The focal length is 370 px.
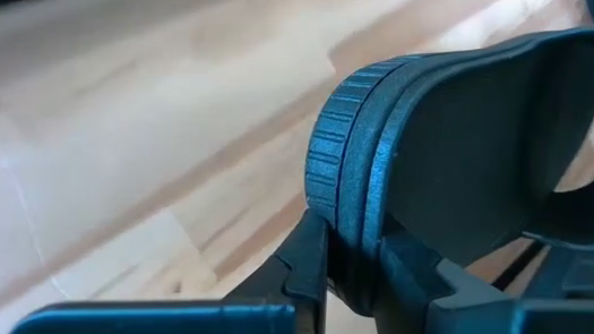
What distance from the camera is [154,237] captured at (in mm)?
166

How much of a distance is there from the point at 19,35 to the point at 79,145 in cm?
4.7

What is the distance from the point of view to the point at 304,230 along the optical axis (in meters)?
0.09

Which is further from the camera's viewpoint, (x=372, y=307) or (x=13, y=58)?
(x=13, y=58)

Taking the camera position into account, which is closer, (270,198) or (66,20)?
(66,20)

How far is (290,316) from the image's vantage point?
0.04 metres

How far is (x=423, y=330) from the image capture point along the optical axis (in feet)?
0.20

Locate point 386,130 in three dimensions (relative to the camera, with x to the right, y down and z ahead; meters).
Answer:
(0.023, -0.009, 0.092)

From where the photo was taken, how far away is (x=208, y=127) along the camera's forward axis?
0.591 feet

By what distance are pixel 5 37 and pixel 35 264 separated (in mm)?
88

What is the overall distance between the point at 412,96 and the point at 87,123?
0.438 ft

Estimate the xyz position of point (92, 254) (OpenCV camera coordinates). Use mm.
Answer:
(-84, 36, 156)

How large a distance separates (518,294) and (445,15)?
0.739 ft

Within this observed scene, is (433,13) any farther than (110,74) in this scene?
Yes

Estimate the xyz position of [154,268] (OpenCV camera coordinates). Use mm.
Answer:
(-63, 45, 166)

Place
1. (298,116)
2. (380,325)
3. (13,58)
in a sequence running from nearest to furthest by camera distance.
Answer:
(380,325) < (13,58) < (298,116)

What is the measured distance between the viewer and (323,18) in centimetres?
21.4

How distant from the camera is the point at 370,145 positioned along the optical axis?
0.302ft

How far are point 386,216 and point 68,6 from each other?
0.512 feet

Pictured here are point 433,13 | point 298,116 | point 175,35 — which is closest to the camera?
point 175,35

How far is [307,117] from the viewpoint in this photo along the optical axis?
0.20 m

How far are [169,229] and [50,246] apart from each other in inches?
1.74

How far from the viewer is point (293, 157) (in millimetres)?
200
